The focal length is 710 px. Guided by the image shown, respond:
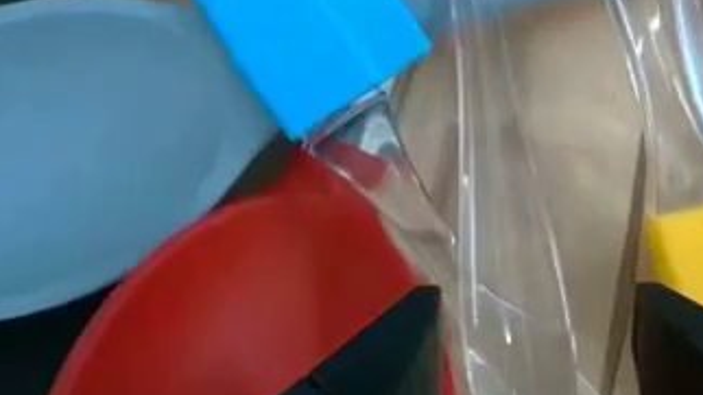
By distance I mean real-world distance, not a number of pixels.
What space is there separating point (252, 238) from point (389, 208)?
1.07 inches

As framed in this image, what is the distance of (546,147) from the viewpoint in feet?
0.497

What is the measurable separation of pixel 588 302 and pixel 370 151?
5.5 cm

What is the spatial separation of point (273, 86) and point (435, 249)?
0.156 ft

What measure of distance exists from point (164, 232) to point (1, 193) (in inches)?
1.29

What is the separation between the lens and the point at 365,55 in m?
0.128

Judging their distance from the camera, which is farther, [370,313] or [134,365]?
[370,313]

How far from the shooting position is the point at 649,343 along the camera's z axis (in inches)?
3.61

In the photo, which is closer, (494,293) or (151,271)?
(151,271)

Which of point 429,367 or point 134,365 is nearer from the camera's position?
point 429,367

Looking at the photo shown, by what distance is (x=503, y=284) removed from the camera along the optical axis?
148 millimetres

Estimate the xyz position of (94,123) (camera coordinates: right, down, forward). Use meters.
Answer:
(-0.047, -0.014, 0.145)

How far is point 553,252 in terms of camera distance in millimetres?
147

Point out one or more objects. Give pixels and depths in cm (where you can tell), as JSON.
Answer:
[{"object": "red spoon", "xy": [236, 348], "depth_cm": 13.0}, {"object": "clear handles", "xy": [498, 280]}]

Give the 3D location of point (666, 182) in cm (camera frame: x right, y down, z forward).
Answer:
(6.8, -0.3, 14.4)

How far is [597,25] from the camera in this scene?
154 millimetres

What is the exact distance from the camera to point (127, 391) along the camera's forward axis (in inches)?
4.75

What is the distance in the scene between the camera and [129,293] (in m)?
0.123
